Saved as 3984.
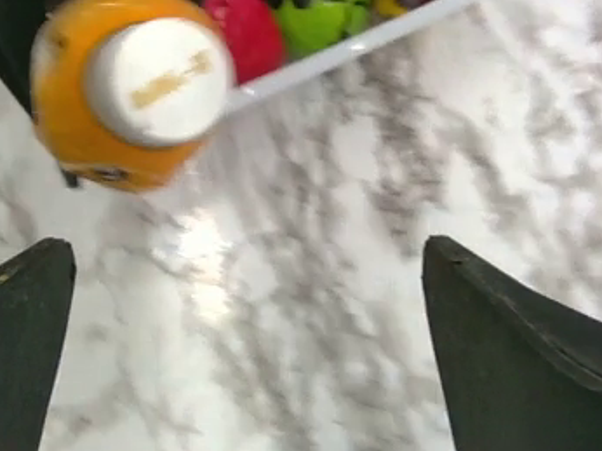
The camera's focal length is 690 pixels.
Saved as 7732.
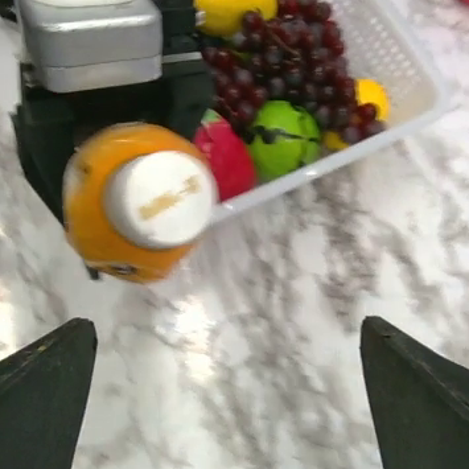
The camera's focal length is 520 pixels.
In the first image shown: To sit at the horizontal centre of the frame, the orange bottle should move right.
